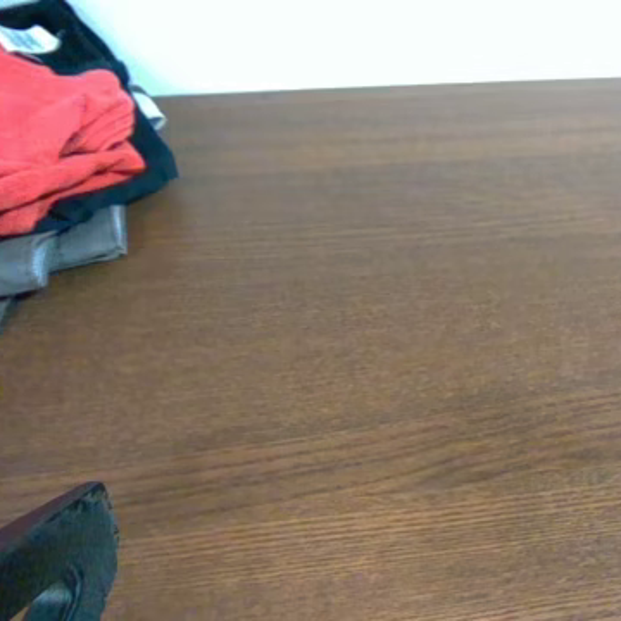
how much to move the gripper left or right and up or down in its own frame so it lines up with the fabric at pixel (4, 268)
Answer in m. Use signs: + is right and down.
[-0.203, 0.036]
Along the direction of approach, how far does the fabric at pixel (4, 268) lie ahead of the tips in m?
0.201
